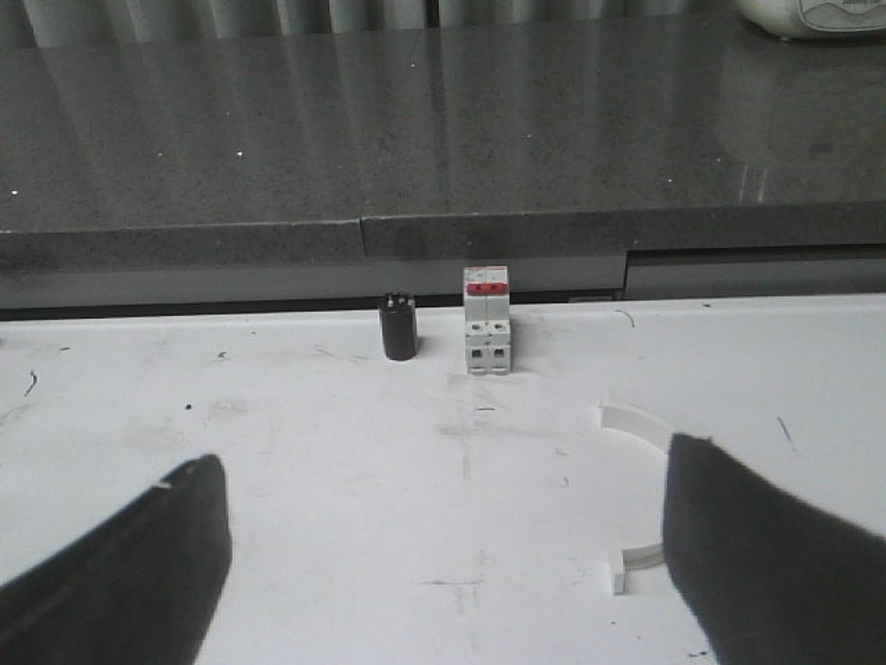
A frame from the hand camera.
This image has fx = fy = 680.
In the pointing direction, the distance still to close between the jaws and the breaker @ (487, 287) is 40 centimetres.
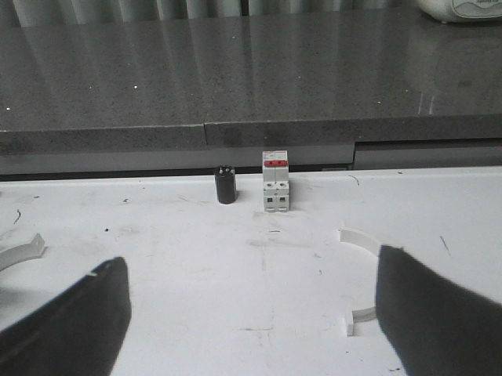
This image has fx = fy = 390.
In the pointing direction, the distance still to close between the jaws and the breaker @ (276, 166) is 39 centimetres.
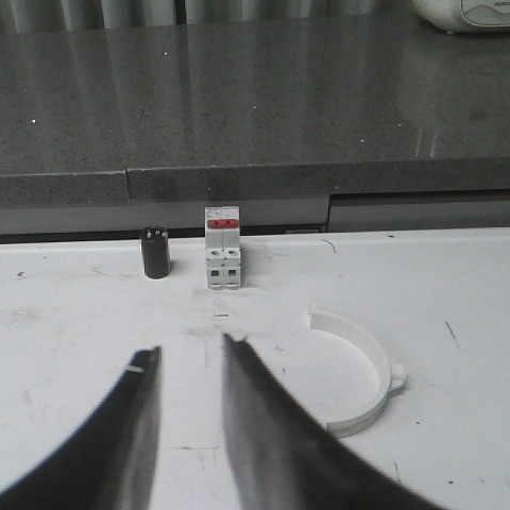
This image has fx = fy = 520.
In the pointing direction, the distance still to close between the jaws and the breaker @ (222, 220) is 40 centimetres.
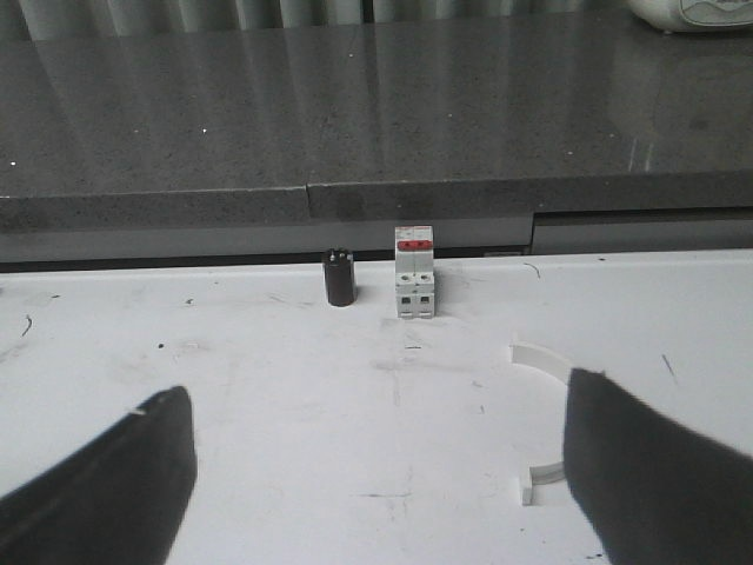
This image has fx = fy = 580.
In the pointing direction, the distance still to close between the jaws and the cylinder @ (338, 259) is 41 centimetres.
